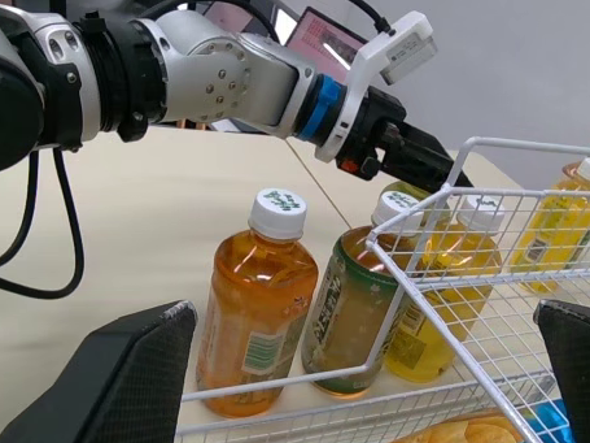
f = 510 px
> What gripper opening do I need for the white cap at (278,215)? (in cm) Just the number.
2.9
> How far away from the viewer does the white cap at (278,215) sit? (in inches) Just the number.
10.4
